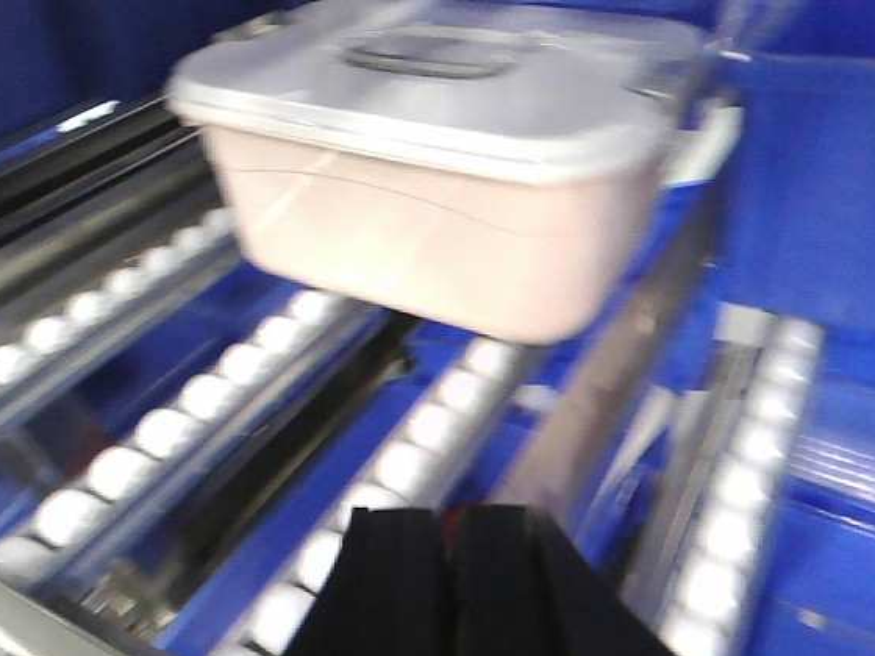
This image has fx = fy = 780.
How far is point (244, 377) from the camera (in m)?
0.509
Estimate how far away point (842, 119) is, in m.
0.418
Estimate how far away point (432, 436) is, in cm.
45.4
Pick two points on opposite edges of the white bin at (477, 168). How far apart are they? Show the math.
Actual size ≈ 28.3 cm
Endpoints: (205, 140), (657, 187)
Size in the image = √((657 − 205)² + (187 − 140)²) = 454 px
